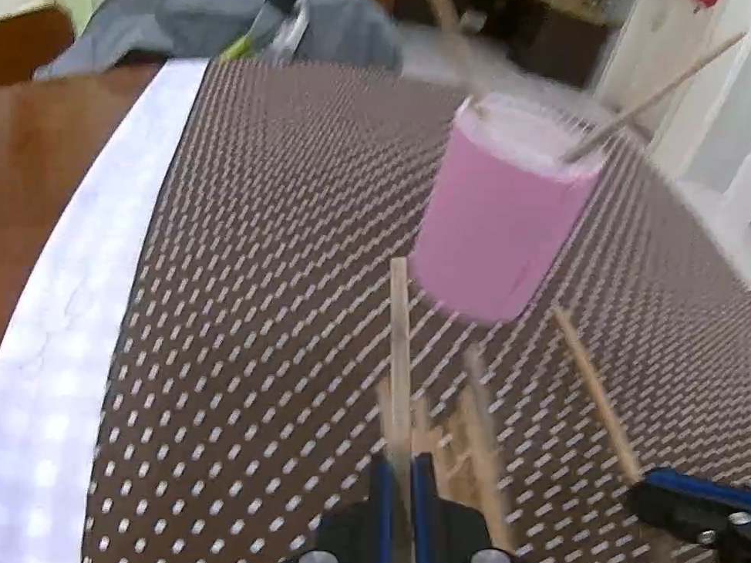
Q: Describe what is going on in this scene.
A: A gripper is holding a thin wooden stick above a cloth-covered table, with more sticks lying nearby. A pink cup-like container stands further back with sticks poking out of it. Grey fabric can be seen in the blurry background.
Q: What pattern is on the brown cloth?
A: Small white dots
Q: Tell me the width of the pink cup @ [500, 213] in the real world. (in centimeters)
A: Around 8.0 cm across.
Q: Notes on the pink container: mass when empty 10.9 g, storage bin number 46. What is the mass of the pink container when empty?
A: The pink container has an empty mass of 10.9 g.
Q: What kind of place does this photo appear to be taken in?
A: It appears to be indoors, looking across a table covered with cloth.
